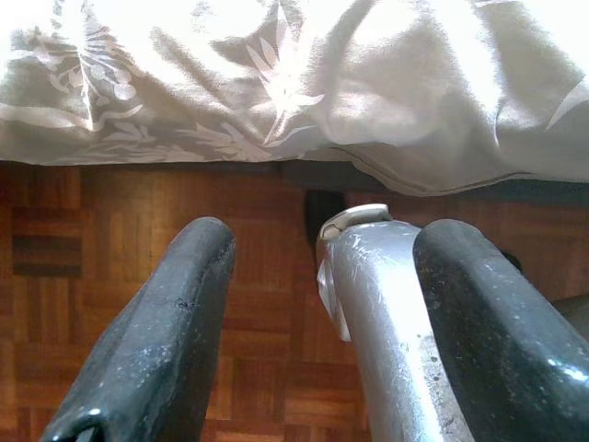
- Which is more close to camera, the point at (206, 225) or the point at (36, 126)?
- the point at (206, 225)
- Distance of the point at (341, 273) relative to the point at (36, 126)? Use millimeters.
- 213 millimetres
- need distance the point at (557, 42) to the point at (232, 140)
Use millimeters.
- 197 millimetres
